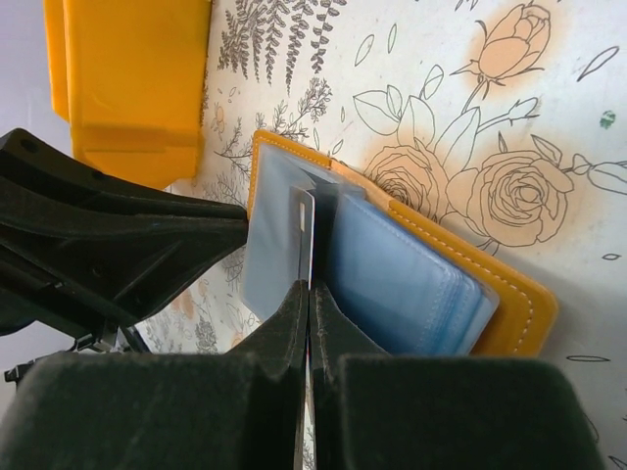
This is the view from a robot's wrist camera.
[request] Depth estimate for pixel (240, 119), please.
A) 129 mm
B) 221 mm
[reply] B
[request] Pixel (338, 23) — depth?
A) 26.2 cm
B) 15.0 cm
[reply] B
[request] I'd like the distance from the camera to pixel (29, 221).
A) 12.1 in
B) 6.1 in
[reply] B
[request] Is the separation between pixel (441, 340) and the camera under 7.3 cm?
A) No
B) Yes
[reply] A
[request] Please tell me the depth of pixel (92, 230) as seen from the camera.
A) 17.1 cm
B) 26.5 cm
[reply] A
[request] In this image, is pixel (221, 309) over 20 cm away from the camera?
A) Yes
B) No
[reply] A
